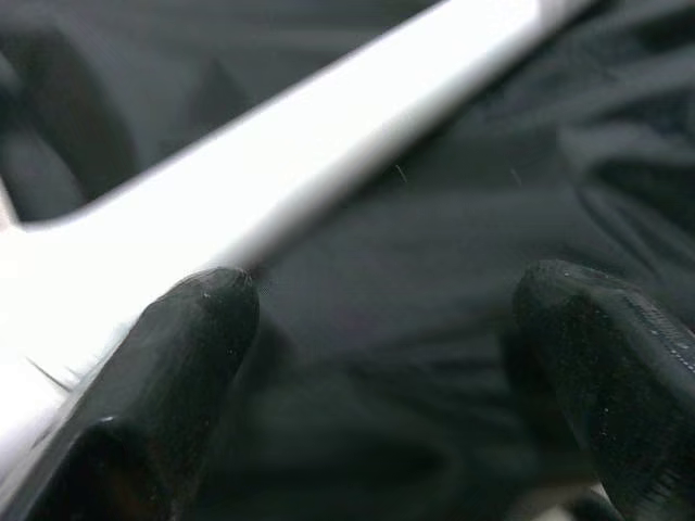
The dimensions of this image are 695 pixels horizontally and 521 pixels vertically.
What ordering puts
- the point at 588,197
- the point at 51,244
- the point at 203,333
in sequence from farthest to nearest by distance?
the point at 588,197, the point at 51,244, the point at 203,333

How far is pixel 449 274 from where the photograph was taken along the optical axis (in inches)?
4.95

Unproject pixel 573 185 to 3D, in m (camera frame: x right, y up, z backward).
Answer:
(0.072, 0.024, -0.140)

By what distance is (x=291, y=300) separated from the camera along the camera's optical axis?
0.126 metres

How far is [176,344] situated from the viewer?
6.7 centimetres

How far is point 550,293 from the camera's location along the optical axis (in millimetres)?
85

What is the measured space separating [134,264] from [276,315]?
0.128 feet

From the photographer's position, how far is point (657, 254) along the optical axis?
13.9 centimetres

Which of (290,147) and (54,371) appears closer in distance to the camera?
(54,371)

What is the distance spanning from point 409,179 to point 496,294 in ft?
0.163

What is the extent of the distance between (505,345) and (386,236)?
0.046m

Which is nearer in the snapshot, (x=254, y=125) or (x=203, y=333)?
(x=203, y=333)

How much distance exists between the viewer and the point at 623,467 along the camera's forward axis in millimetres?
66

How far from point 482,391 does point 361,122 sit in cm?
9.3

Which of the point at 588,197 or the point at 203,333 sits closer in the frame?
the point at 203,333

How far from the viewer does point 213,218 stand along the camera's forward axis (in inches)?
4.89

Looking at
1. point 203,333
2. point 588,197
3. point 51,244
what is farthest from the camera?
point 588,197

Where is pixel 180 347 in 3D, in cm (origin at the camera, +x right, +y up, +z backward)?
(-2.6, -1.3, -6.8)

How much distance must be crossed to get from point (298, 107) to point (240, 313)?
3.36 inches

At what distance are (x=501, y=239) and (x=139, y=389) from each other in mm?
105

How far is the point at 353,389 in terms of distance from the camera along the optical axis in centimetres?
11.6

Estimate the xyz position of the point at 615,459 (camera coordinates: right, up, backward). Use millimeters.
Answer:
(41, -31, -67)

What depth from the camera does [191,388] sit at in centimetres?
6.7
